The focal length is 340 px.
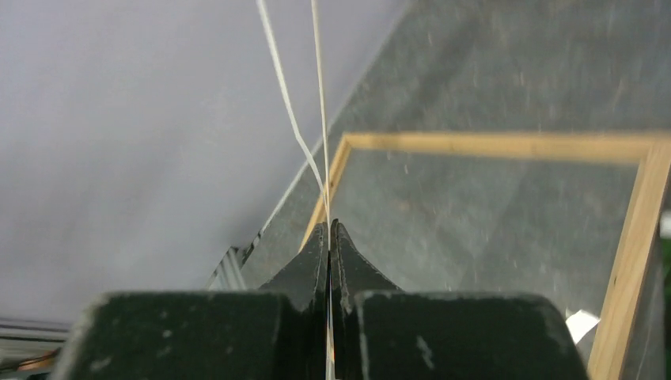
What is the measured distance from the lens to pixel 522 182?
37.8 cm

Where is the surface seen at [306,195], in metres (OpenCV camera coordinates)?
(-0.052, 0.009, 0.663)

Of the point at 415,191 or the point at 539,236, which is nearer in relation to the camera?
the point at 539,236

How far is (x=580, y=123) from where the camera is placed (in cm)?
35.7

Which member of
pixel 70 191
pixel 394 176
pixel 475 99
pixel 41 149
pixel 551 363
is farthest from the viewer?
pixel 70 191

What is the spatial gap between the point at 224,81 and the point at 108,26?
0.613ft

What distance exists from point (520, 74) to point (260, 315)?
49.0 cm

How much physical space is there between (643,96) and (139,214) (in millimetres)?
777

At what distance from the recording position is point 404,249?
45.7 cm

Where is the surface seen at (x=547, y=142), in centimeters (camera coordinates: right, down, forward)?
(22.8, -5.2, 36.2)

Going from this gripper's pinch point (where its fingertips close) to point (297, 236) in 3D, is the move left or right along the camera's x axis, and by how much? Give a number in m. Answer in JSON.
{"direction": "left", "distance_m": 0.065}

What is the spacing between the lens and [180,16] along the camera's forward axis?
0.551 meters

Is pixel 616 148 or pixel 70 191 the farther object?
pixel 70 191

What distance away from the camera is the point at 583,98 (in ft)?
1.192

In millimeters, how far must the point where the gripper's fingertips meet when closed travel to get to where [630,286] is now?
277

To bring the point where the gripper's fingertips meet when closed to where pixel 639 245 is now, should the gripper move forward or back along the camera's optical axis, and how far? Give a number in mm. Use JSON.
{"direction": "forward", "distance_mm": 129}

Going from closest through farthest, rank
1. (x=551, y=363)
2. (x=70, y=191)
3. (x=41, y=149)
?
(x=551, y=363)
(x=41, y=149)
(x=70, y=191)

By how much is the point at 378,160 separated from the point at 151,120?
1.335 feet

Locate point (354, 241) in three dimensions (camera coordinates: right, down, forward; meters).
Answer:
(0.033, 0.077, 0.528)

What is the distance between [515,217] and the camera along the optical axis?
370 mm

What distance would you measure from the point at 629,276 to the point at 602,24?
28.2cm

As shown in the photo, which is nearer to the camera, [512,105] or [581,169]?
[581,169]

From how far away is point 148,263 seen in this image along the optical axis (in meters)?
0.733

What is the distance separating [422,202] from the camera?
1.521 feet

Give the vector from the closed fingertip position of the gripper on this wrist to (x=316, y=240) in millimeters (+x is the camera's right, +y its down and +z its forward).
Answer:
(-4, 0, -32)

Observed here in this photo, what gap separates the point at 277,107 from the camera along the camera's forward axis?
695 mm

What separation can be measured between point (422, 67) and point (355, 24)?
0.688 ft
